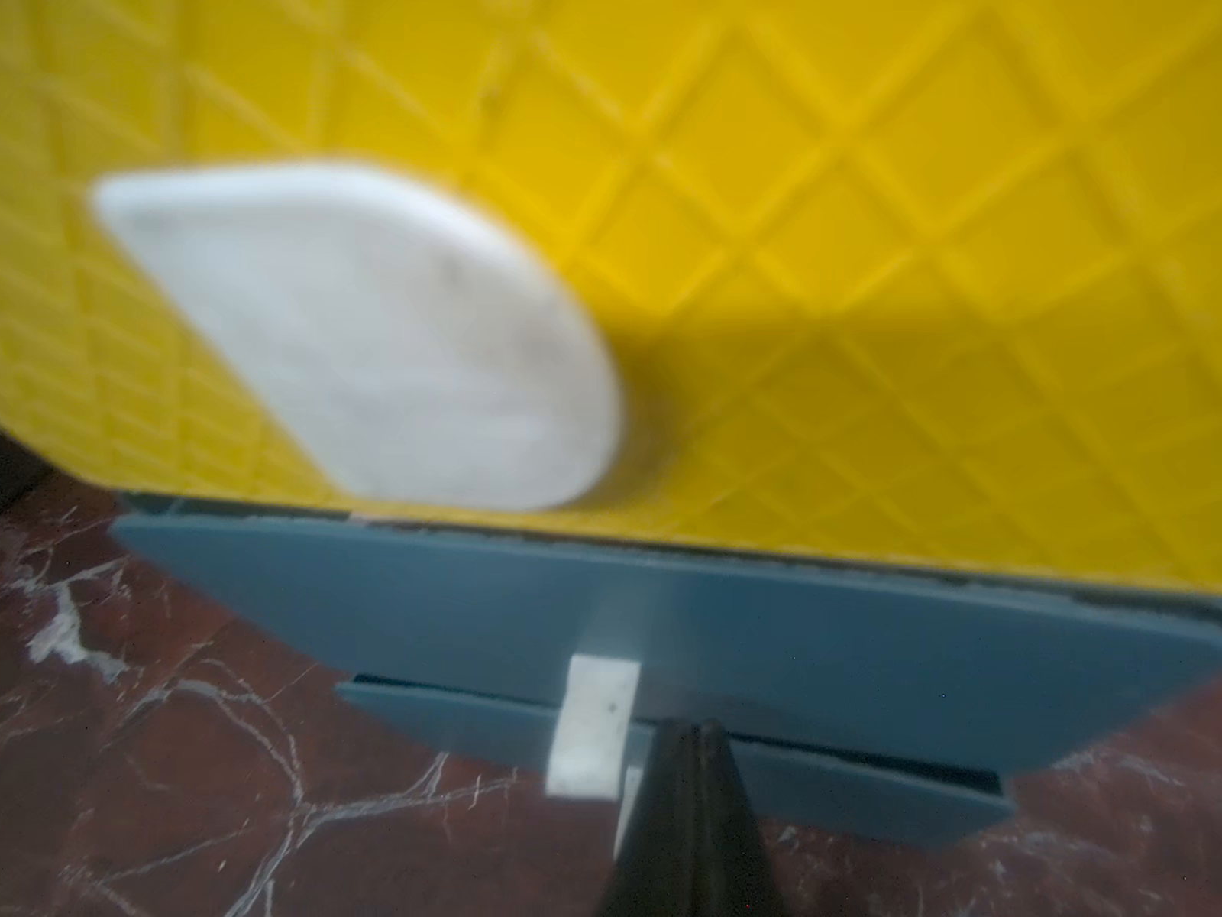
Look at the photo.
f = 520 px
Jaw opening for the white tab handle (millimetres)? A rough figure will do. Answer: 13
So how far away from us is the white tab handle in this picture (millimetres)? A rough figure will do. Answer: 93
